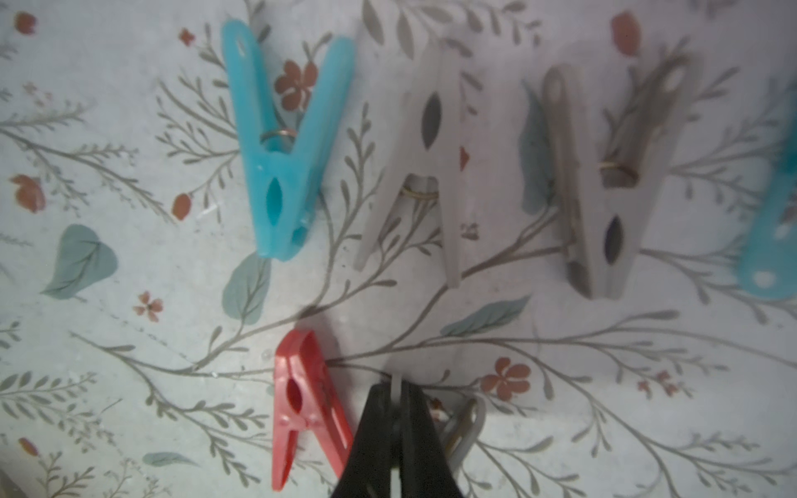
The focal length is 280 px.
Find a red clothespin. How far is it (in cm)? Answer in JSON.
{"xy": [308, 407], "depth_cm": 8.7}
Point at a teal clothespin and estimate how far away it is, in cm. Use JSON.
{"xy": [283, 175], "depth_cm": 7.2}
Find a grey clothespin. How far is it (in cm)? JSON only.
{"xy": [607, 192], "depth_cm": 6.7}
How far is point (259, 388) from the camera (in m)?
0.102
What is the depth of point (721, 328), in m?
0.084
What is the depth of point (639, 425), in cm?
9.4
